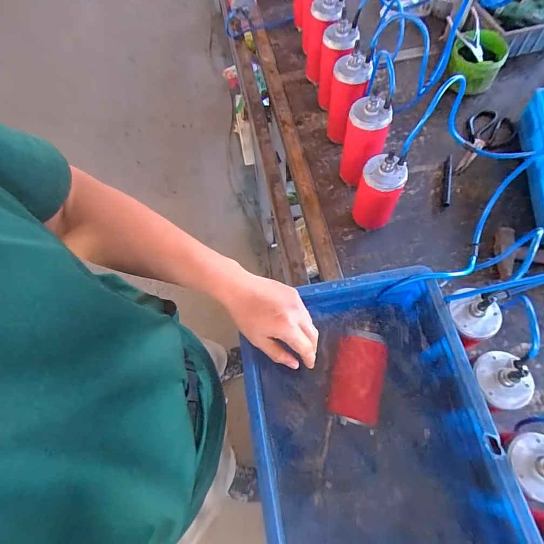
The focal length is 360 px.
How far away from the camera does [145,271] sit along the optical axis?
0.444 meters

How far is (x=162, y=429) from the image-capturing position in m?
0.349

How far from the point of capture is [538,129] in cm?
73.6

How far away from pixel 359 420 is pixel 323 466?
8.0cm

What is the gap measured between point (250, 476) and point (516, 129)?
1.236 metres

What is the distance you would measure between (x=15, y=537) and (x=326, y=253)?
59.8 centimetres

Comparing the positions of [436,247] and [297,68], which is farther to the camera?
[297,68]

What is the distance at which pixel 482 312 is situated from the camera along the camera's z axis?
47.9cm

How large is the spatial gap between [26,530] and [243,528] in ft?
4.084

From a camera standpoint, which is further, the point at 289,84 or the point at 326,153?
the point at 289,84

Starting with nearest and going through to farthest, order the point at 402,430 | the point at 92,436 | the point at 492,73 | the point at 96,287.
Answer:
the point at 92,436 < the point at 96,287 < the point at 402,430 < the point at 492,73

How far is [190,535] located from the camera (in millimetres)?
516

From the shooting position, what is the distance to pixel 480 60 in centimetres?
81.3

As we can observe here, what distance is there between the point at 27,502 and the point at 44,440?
3.2 cm

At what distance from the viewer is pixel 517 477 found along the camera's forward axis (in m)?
0.415

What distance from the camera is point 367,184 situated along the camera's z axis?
61.1 centimetres

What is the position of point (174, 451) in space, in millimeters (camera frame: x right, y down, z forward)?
(-99, 182, 360)

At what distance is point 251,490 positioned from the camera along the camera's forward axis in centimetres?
117.5

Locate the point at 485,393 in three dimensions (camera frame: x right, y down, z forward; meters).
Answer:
(0.271, 0.155, 0.453)

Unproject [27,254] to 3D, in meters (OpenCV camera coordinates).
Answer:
(-0.172, -0.012, 0.250)

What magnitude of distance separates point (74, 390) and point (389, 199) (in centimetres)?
54.6

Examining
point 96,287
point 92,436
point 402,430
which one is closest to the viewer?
point 92,436

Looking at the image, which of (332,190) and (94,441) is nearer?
(94,441)
